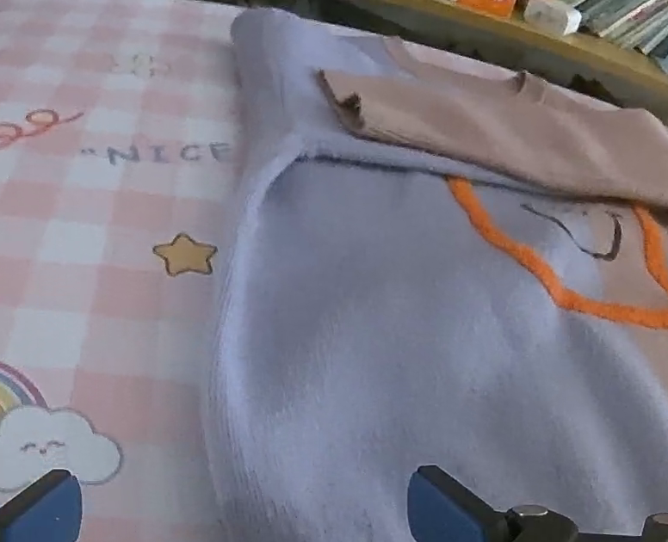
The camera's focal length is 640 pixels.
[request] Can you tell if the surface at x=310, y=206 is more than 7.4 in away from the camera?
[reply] Yes
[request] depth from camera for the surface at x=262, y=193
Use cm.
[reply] 27.4 cm
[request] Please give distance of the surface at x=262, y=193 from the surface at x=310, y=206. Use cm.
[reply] 2.5 cm
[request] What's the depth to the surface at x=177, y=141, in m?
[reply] 0.320 m
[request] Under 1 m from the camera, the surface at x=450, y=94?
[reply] Yes
